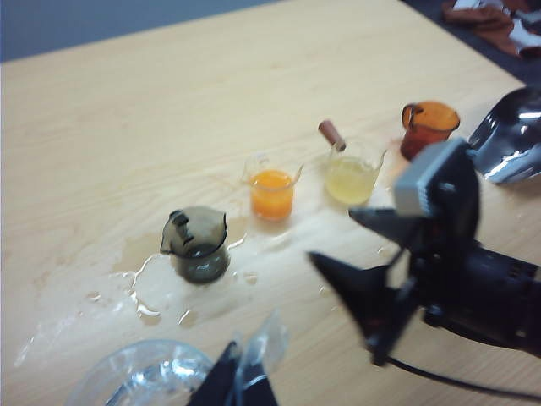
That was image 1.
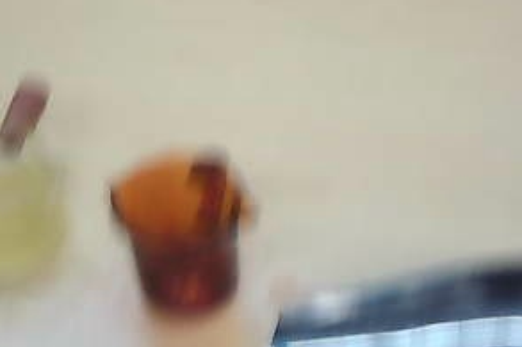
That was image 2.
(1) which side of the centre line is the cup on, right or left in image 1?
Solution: Right.
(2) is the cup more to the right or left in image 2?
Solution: Left.
